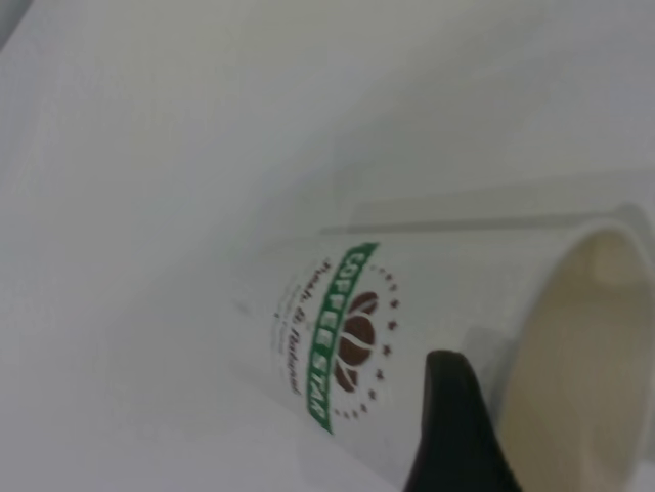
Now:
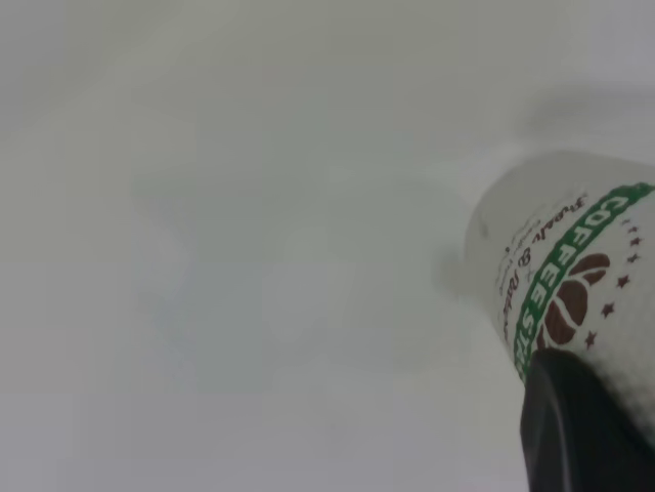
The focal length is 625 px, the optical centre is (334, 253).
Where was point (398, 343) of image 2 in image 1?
[214, 473]
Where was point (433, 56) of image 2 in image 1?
[172, 169]
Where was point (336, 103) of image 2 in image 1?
[119, 235]
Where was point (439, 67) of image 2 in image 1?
[178, 177]
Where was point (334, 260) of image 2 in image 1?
[150, 393]
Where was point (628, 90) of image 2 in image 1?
[317, 151]
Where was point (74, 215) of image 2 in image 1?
out of view
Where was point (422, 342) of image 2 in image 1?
[232, 468]
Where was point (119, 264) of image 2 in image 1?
[19, 431]
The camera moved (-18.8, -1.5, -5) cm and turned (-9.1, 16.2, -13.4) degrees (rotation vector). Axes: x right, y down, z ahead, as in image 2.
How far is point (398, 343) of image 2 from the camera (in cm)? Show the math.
Same point in image 1: (214, 473)
Lens distortion: small
Corrected for the turn = (214, 473) rotated by (9.1, -16.2, 13.4) degrees = (-16, 327)
Shift in x = -16 − 398 = -414 px
Pixels from centre = -16 − 334 = -350 px
Depth = (focal length × move right − pixels from centre × move ahead) / shift = (625 × (-18.8) − (-350) × (-5)) / (-414) = (-11750 − 1750) / (-414) = -13500 / (-414) = 32.6 cm
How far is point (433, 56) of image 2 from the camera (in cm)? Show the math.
Same point in image 1: (172, 169)
Lens distortion: small
Corrected for the turn = (172, 169) rotated by (9.1, -16.2, 13.4) degrees = (-6, -17)
Shift in x = -6 − 433 = -439 px
Pixels from centre = -6 − 334 = -340 px
Depth = (focal length × move right − pixels from centre × move ahead) / shift = (625 × (-18.8) − (-340) × (-5)) / (-439) = (-11750 − 1700) / (-439) = -13450 / (-439) = 30.6 cm
